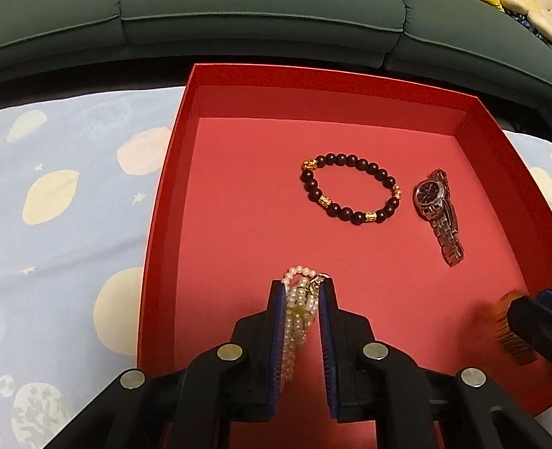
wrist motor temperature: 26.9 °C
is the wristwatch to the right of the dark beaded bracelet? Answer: Yes, it's to the right.
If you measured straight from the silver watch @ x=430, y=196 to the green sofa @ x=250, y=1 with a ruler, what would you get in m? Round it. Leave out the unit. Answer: 0.63
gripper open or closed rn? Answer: It's open, with a gap between the two fingers.
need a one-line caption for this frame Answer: A black gripper reaches over a red box holding a beaded bracelet, a watch and a pearl strand.
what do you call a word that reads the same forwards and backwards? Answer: It's called a palindrome.
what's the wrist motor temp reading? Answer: The wrist motor reads 26.9 °C.
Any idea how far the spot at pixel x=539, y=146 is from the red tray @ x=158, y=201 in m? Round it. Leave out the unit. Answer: 0.41
